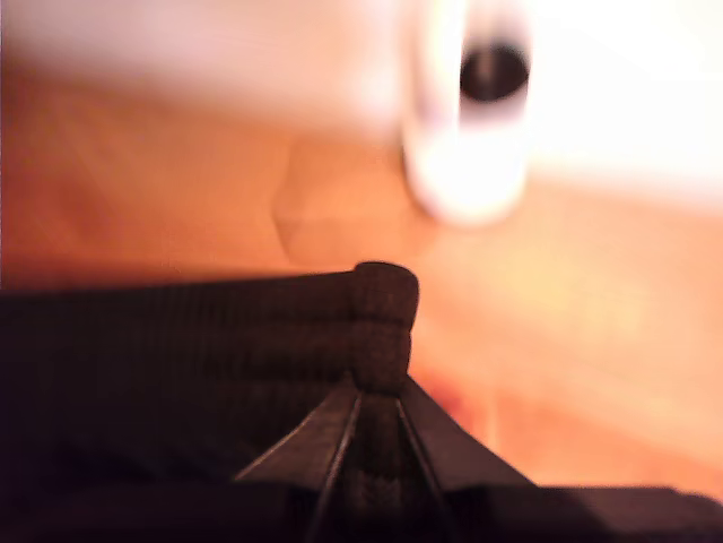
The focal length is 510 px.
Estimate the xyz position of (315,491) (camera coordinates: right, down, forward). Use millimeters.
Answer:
(-7, 31, 73)

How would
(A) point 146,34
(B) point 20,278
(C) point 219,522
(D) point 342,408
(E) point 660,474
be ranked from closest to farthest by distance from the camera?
(C) point 219,522, (D) point 342,408, (E) point 660,474, (B) point 20,278, (A) point 146,34

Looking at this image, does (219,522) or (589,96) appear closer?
(219,522)

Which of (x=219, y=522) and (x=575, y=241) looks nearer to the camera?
(x=219, y=522)

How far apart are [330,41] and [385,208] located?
137mm

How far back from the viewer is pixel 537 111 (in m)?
0.363

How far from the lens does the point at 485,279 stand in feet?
1.051

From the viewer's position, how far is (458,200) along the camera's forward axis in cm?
35.1

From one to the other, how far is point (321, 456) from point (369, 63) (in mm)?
357

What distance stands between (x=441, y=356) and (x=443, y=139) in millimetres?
138

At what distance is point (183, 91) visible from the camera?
19.29 inches

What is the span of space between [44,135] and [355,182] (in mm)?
286

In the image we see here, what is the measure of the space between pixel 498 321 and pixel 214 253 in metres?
0.189

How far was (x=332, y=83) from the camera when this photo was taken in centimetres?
41.5

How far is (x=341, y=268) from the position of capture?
13.04 inches

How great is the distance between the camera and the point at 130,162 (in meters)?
0.420

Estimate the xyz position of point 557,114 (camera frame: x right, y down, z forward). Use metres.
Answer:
(0.132, -0.109, 0.360)

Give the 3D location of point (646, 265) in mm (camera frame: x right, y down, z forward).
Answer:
(175, -4, 325)

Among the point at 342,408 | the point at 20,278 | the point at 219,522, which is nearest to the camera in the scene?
the point at 219,522

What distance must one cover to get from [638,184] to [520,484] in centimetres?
35.4

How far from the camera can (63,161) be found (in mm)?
424

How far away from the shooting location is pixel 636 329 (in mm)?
291

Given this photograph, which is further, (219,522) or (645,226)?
(645,226)
